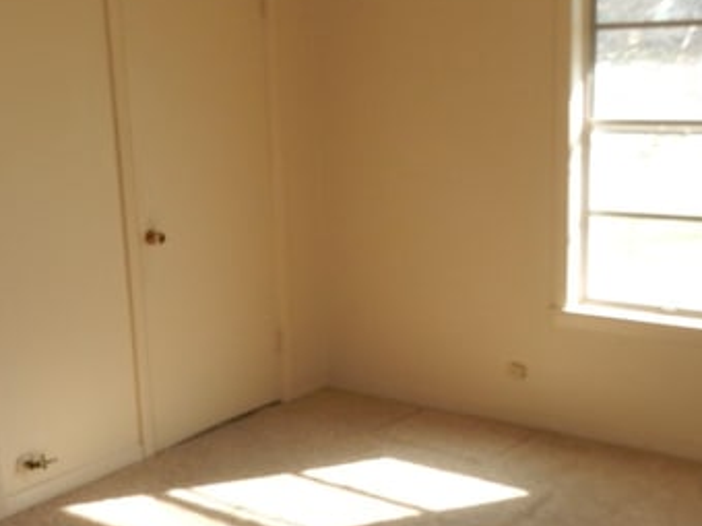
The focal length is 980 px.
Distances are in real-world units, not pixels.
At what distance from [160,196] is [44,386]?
33.4 inches

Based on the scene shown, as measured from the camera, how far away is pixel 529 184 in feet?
13.0

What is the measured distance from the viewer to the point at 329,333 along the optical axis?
189 inches

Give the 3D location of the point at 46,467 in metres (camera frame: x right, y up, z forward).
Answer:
(-1.09, -0.74, 3.64)

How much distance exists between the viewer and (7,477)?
11.5 feet

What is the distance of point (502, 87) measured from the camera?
3.96 meters

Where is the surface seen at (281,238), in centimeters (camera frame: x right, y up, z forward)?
(-31, 11, 450)

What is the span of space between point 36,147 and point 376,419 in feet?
5.95

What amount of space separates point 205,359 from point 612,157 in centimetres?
189

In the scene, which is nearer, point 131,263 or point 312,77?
point 131,263

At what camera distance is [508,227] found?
4.06 m

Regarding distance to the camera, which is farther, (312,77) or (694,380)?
(312,77)

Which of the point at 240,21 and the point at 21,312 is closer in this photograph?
the point at 21,312

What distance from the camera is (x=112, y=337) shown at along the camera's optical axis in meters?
3.83

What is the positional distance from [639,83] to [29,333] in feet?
7.91

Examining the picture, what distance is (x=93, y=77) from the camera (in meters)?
3.64

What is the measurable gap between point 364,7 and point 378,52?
0.21m

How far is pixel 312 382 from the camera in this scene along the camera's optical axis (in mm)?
4756

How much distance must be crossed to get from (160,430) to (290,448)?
531mm

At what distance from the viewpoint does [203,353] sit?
4.22m

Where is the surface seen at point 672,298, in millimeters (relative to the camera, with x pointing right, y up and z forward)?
(1262, -137, 3754)
